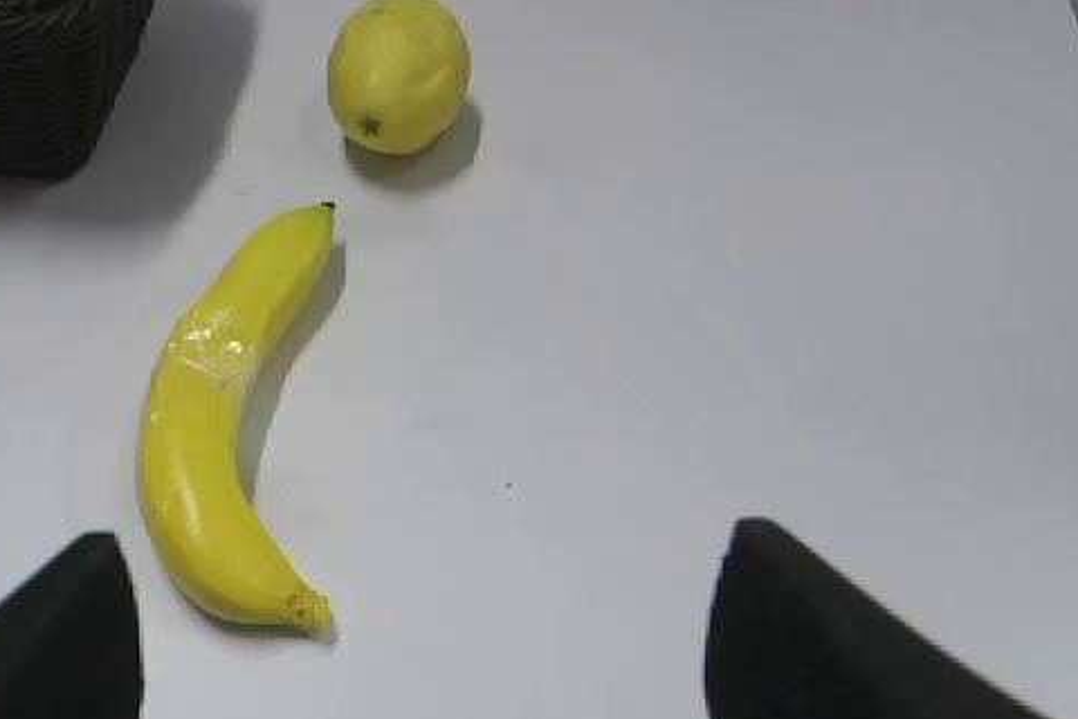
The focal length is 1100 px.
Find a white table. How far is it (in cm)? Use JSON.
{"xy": [798, 297], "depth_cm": 44.3}
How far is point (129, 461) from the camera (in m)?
0.389
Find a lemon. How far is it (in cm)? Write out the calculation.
Position in the image: (403, 70)
Opposite edges: (329, 75), (470, 75)
Apparent size = 470 - 329 = 141 px
Real size: about 6.0 cm
Depth = focal length * real size / apparent size = 1100 * 6.0 / 141 = 46.8 cm
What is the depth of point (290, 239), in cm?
42.8
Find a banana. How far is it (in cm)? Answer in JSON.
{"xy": [223, 430], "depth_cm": 37.5}
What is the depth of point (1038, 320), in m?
0.439
